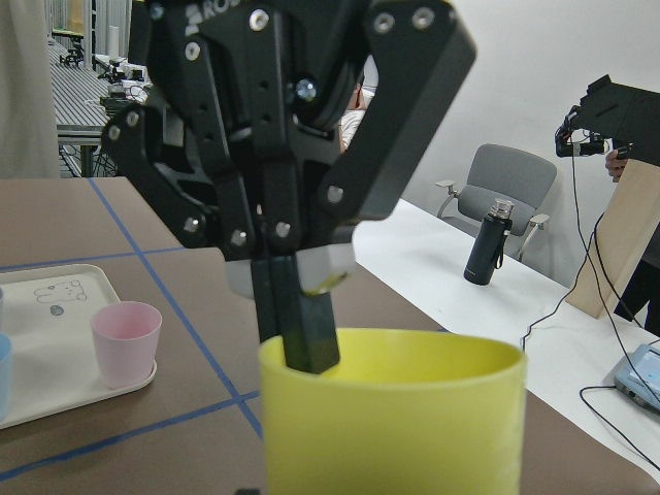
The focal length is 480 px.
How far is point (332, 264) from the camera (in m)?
0.147
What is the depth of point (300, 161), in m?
0.151
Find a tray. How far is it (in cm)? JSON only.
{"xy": [52, 303], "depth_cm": 68.6}
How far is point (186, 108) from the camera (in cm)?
17.6
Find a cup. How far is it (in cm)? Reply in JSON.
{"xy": [418, 411], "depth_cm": 11.6}
